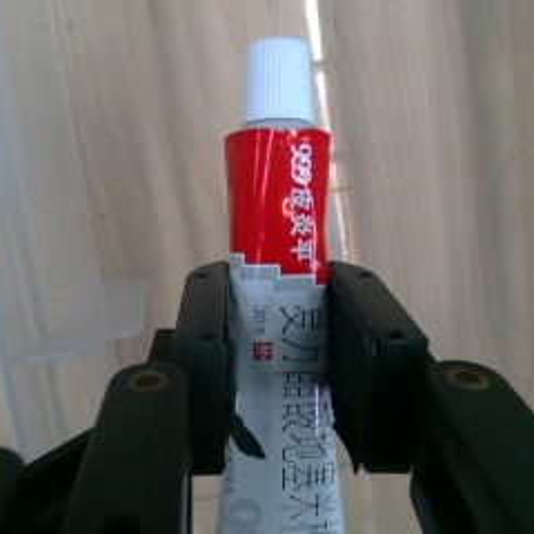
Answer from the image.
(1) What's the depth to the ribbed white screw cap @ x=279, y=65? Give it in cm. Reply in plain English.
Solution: From the lens, the ribbed white screw cap @ x=279, y=65 is about 9.7cm away.
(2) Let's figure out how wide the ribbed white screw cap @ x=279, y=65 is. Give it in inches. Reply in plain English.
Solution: From the image, the width of the ribbed white screw cap @ x=279, y=65 is estimated at 0.5in.
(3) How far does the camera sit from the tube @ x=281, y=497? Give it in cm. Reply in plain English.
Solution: Measured from the camera, the tube @ x=281, y=497 is 9.2cm away.
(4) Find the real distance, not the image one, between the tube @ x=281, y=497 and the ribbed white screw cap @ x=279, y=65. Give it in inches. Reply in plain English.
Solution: The actual distance between the tube @ x=281, y=497 and the ribbed white screw cap @ x=279, y=65 is close to 3.3in.
